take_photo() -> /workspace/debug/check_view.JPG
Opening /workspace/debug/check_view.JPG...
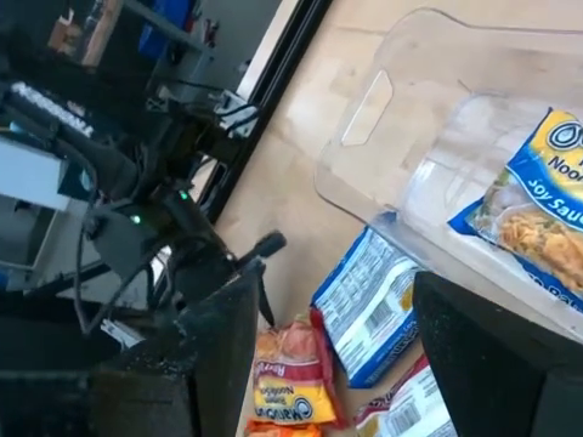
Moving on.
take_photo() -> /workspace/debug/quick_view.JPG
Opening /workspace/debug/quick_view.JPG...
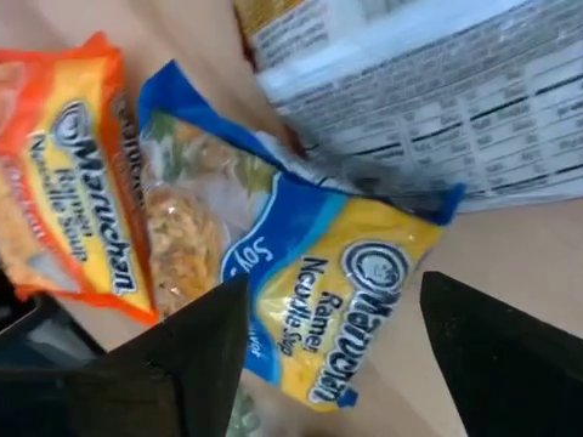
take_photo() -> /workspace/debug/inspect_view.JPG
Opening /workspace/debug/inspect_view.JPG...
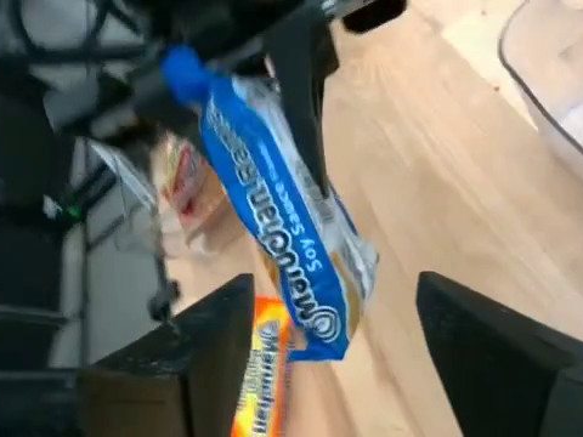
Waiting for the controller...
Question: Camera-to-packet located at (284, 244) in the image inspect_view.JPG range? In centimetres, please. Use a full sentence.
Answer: Seen from the camera, the packet located at (284, 244) in the image inspect_view.JPG lies at a depth of 15.4cm.

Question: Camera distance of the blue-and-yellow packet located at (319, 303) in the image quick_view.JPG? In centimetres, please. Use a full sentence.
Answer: The scene depth at the blue-and-yellow packet located at (319, 303) in the image quick_view.JPG is 12.5cm.

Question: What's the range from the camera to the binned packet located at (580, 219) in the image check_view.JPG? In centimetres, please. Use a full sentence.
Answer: The binned packet located at (580, 219) in the image check_view.JPG sits 23.6cm from the camera.

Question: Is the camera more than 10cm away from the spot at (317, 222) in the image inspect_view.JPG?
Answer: yes

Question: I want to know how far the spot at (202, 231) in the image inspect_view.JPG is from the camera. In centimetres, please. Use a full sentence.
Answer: The spot at (202, 231) in the image inspect_view.JPG appears at a camera distance of 46.5cm.

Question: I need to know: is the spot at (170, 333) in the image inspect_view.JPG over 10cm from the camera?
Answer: no

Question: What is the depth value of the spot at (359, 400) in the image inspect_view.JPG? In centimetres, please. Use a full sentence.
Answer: From the lens, the spot at (359, 400) in the image inspect_view.JPG is about 30.8cm away.

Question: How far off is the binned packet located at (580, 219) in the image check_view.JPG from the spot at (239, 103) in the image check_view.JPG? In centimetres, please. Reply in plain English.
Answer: Straight-line distance, the spot at (239, 103) in the image check_view.JPG to the binned packet located at (580, 219) in the image check_view.JPG: 59.2cm.

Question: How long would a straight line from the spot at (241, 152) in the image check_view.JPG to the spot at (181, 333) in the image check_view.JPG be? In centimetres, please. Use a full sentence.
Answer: The direct distance between the spot at (241, 152) in the image check_view.JPG and the spot at (181, 333) in the image check_view.JPG works out to 62.1cm.

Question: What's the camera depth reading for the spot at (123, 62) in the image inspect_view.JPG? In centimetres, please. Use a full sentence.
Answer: The spot at (123, 62) in the image inspect_view.JPG sits 51.7cm from the camera.

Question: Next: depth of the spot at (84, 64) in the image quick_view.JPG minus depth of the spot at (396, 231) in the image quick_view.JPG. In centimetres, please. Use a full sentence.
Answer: The spot at (84, 64) in the image quick_view.JPG is farther from the camera than the spot at (396, 231) in the image quick_view.JPG by 5.2cm.

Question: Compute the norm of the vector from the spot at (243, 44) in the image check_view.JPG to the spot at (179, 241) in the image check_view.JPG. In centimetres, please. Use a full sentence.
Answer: The Euclidean distance from the spot at (243, 44) in the image check_view.JPG to the spot at (179, 241) in the image check_view.JPG measures 294.5cm.

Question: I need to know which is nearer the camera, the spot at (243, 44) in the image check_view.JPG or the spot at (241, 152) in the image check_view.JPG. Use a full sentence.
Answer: In the comparison between the spot at (243, 44) in the image check_view.JPG and the spot at (241, 152) in the image check_view.JPG, the closer to the camera is the spot at (241, 152) in the image check_view.JPG.

